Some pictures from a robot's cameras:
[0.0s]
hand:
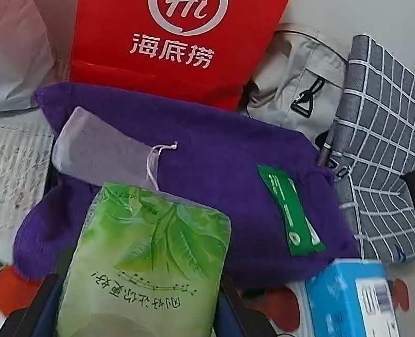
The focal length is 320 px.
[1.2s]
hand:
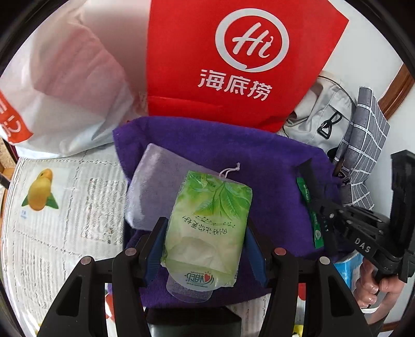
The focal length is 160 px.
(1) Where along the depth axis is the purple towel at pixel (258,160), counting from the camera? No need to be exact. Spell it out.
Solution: two hundred thirty-three millimetres
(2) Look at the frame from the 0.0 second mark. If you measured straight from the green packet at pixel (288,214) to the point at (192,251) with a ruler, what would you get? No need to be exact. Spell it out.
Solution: two hundred eighty-three millimetres
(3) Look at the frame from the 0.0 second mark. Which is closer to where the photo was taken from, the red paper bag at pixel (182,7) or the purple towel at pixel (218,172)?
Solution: the red paper bag
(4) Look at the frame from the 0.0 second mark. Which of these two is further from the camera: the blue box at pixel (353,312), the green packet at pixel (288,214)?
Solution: the green packet
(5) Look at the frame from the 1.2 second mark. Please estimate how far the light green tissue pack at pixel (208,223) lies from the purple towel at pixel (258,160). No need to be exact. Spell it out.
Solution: one hundred sixty-seven millimetres
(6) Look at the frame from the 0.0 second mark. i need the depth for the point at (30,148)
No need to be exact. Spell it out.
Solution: two hundred ninety-two millimetres
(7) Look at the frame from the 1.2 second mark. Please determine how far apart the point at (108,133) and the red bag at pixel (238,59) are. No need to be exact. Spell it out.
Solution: one hundred eighty-two millimetres
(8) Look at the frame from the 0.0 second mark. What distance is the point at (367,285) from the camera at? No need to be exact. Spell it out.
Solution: two hundred eighty millimetres
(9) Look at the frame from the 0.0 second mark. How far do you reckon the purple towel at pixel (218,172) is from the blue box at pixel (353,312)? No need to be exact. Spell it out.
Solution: two hundred thirteen millimetres
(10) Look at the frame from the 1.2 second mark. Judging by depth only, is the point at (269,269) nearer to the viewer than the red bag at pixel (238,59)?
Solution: yes
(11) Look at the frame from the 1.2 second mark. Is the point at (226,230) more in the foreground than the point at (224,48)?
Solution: yes
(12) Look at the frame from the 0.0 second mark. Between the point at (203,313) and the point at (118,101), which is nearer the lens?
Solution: the point at (203,313)
